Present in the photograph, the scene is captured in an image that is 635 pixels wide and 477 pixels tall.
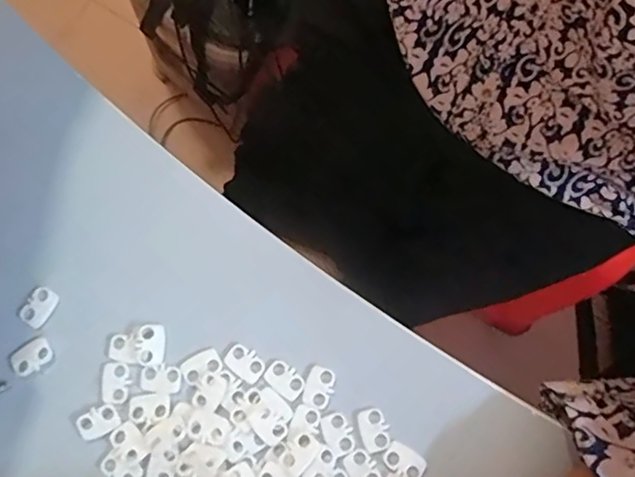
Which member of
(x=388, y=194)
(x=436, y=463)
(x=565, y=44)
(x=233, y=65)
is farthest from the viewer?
(x=233, y=65)

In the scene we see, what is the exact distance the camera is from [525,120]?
1.176ft

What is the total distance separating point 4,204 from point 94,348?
83mm

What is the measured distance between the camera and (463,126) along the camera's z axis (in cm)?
36.7

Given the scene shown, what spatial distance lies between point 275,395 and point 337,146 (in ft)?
0.750

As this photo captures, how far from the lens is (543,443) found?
25.7cm

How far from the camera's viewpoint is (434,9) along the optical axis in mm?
321

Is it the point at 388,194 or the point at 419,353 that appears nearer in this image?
the point at 419,353

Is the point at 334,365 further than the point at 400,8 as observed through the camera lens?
No

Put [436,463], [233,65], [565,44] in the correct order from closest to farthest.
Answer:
[436,463] → [565,44] → [233,65]

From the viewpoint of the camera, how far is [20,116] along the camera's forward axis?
0.294 m

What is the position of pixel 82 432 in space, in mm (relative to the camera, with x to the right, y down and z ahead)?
(-105, 86, 272)

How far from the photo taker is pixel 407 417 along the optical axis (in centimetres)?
26.4

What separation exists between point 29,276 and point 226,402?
11.1 cm

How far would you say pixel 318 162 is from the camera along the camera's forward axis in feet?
1.476

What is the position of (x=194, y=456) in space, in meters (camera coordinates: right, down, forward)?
(-0.053, 0.094, 0.264)

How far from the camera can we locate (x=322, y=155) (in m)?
0.449

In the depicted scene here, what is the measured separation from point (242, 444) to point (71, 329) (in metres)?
0.095

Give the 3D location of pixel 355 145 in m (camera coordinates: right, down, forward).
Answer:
(0.030, -0.072, 0.443)

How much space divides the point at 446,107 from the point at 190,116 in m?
0.772

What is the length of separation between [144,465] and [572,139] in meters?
0.299

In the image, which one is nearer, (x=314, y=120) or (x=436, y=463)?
(x=436, y=463)

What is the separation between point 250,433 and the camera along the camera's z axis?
26.6 centimetres
